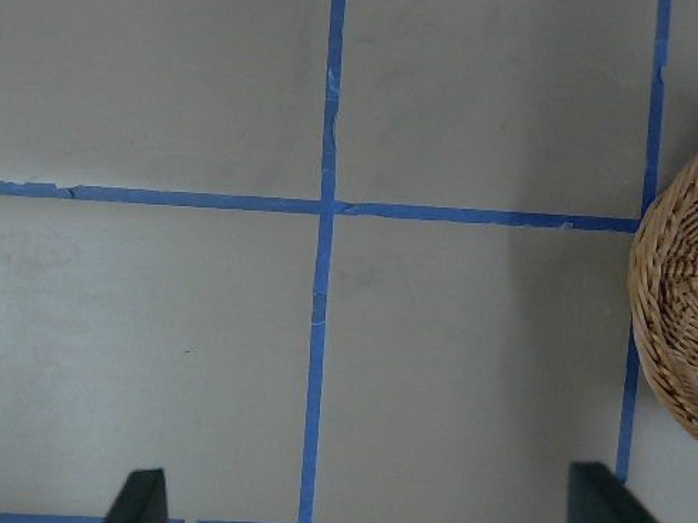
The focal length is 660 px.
In three-dimensional space, how far apart are point (579,90) and point (486,338) in cm? No need to be exact. Return JSON. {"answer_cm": 19}
dist point (132,95) to point (176,155) in cm? No need to be exact. Return JSON. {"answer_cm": 5}
Point (532,432) is how far from the camera in cm? No need to be exact. Return JSON. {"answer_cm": 51}
